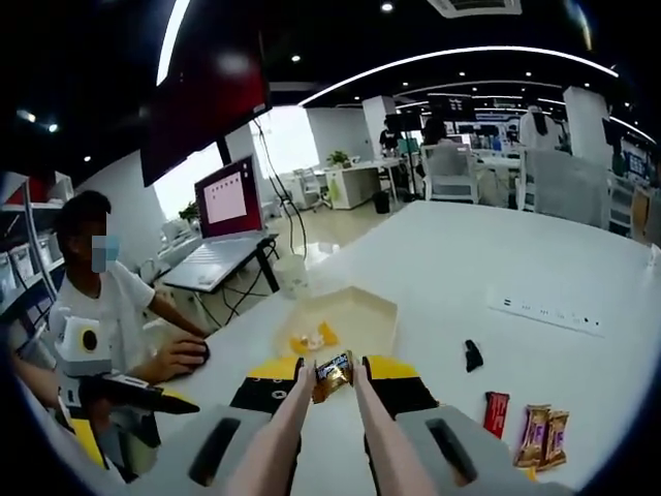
Operator: In three-dimensional space, how far apart are the point at (327, 111) and the cream hexagonal container located at (368, 309)?
A: 388.0 cm B: 615.4 cm
Robot: B: 615.4 cm
Operator: Estimate how far from the lens the cream hexagonal container located at (368, 309) is.
A: 97.3 cm B: 39.7 cm C: 62.1 cm
Robot: B: 39.7 cm
Operator: How much distance separates the camera from the point at (379, 363)?
A: 13.0 cm B: 9.2 cm
Robot: B: 9.2 cm
Operator: how far away is the point at (220, 214) from the camera in this shot
A: 39.7 cm B: 65.8 cm
Robot: B: 65.8 cm
Operator: How far off is the point at (327, 111) from whoever took this picture?
A: 703.8 cm B: 502.7 cm
Robot: B: 502.7 cm
Operator: What's the z-distance of the point at (448, 171) from the camera?
A: 103.5 cm B: 273.1 cm C: 168.1 cm D: 443.8 cm
Robot: C: 168.1 cm
Operator: depth of the point at (426, 234)
A: 40.3 cm B: 102.0 cm C: 64.1 cm
Robot: C: 64.1 cm
